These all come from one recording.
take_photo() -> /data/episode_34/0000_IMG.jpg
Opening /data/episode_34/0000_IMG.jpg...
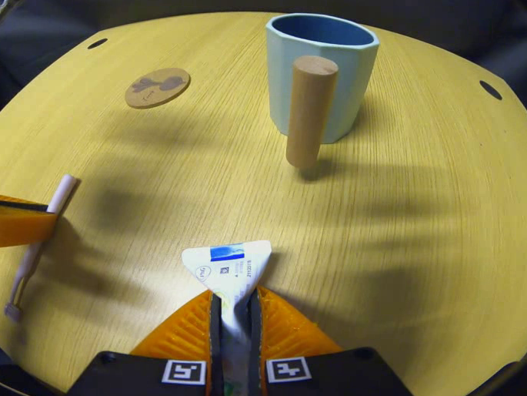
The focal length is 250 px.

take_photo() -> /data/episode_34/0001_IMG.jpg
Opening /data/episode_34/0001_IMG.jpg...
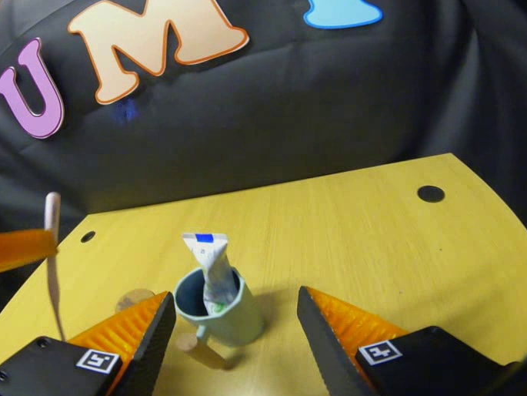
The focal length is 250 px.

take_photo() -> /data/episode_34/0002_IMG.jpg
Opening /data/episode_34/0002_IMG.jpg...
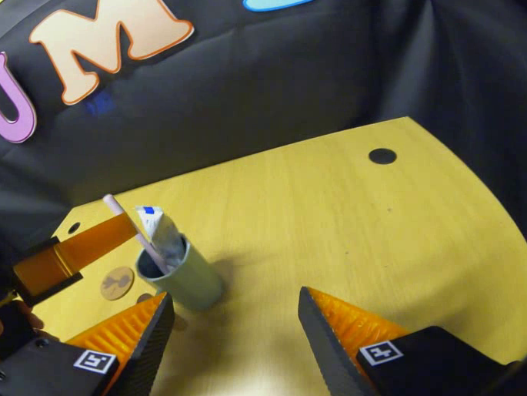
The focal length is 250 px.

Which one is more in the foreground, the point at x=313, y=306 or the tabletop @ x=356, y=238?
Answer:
point at x=313, y=306
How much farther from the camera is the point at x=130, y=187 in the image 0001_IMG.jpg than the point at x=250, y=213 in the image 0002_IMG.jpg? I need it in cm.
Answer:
18.7
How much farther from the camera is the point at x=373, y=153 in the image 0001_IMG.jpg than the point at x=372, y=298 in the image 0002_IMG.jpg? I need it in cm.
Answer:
26.4
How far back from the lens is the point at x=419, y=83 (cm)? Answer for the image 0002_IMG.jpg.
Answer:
45.2
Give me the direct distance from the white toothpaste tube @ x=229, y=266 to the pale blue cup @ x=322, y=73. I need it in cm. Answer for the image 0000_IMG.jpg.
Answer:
12.2
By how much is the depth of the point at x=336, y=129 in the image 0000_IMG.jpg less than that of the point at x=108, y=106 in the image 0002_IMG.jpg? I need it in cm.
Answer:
27.4
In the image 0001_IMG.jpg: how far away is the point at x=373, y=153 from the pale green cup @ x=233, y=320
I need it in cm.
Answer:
46.7
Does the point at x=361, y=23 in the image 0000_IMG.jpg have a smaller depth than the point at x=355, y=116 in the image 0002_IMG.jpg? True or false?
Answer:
True.
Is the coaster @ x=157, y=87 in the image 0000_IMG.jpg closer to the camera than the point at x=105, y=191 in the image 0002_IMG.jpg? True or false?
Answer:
True.
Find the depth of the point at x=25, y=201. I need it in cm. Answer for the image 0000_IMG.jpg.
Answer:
14.5
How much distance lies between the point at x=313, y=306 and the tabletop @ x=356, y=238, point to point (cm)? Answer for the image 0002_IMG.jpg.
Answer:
20.3
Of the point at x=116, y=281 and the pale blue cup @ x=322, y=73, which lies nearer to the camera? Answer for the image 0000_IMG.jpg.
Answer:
pale blue cup @ x=322, y=73
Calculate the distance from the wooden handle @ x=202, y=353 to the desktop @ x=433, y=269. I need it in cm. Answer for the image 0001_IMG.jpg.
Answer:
28.3
